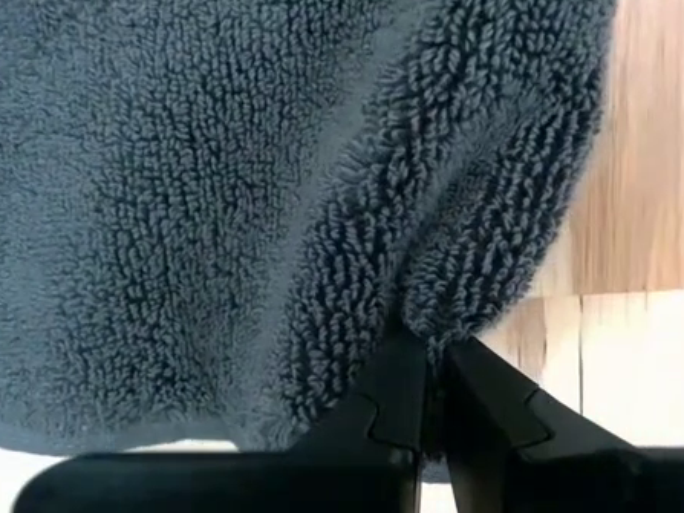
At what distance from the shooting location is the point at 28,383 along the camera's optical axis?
0.473 ft

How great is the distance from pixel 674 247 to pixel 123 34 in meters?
0.148

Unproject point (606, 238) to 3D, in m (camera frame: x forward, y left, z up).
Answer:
(0.120, -0.067, 0.005)

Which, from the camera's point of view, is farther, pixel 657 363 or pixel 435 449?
pixel 657 363

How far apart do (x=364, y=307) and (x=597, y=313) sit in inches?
2.53

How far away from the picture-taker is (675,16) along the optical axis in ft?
0.354

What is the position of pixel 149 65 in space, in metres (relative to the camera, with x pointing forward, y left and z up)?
(0.127, 0.047, 0.047)

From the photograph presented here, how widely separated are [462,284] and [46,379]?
11.7 cm

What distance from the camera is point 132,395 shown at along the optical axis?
0.452 ft

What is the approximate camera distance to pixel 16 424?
147 mm

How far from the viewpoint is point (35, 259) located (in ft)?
0.461

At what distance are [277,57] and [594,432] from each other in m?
0.103

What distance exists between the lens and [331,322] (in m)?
0.111

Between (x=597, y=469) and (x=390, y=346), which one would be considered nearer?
(x=597, y=469)

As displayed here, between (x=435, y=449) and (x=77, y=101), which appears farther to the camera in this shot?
(x=77, y=101)

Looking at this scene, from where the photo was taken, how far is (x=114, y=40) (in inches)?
5.07

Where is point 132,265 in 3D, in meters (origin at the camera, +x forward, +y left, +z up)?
(0.134, 0.054, -0.002)

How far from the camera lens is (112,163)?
13.2cm

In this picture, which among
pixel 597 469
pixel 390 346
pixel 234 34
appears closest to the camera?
pixel 597 469

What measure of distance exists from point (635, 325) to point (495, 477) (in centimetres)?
8.5

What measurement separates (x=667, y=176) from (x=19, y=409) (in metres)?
0.184

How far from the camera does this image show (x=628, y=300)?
123 millimetres

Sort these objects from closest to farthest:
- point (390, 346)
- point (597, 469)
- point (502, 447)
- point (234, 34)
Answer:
point (597, 469) < point (502, 447) < point (390, 346) < point (234, 34)
